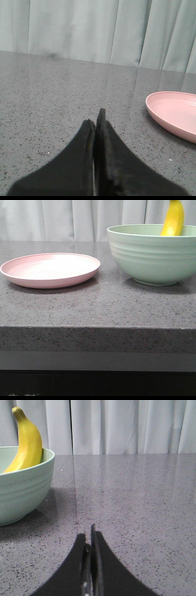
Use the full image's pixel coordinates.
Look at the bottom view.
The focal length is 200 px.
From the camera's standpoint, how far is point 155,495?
0.406 metres

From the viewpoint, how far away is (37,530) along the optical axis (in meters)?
0.293

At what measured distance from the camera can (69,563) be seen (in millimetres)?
81

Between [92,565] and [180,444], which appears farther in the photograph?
[180,444]

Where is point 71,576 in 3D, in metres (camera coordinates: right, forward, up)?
(-0.009, 0.072, -0.028)

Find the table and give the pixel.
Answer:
(140, 501)

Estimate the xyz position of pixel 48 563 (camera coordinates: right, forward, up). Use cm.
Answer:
(-5.8, 23.4, -7.6)

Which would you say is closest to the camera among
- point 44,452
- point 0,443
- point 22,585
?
point 22,585

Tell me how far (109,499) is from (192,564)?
188 millimetres

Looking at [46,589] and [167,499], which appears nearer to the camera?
[46,589]

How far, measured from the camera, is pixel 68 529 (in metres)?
0.297

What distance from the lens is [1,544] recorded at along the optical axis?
0.865 ft

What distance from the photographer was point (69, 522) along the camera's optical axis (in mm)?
315

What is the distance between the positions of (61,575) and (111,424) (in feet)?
2.248

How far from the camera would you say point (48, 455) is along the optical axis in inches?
13.75

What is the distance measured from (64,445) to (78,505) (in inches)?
17.10

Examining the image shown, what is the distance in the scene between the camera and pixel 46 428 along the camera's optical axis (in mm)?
724

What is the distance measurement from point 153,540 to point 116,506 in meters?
0.109
